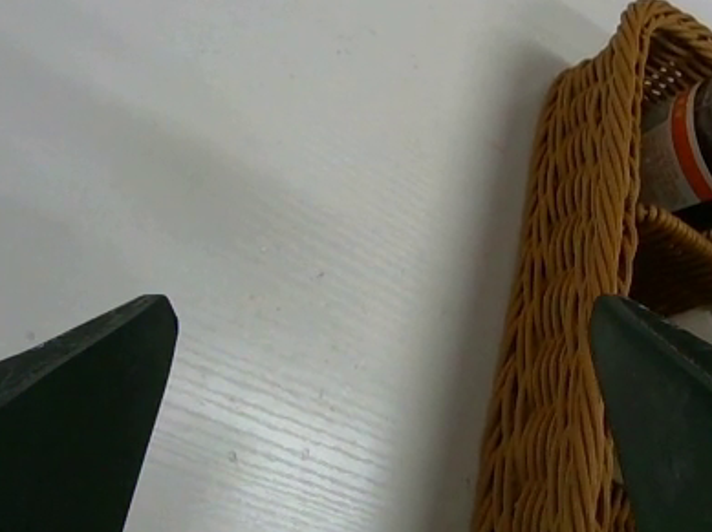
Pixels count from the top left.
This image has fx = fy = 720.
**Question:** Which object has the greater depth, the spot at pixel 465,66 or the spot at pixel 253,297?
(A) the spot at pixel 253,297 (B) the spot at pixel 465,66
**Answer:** B

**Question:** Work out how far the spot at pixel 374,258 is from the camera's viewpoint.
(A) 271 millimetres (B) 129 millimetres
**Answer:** A

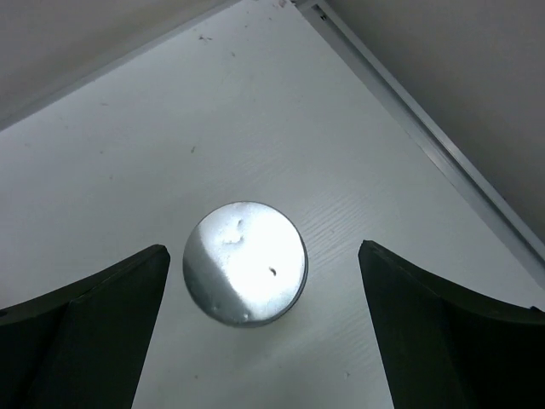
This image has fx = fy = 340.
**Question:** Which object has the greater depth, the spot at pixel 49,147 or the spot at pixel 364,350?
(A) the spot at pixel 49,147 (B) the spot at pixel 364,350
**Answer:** A

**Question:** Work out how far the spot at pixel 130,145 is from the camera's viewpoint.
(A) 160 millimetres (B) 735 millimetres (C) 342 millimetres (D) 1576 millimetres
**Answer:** C

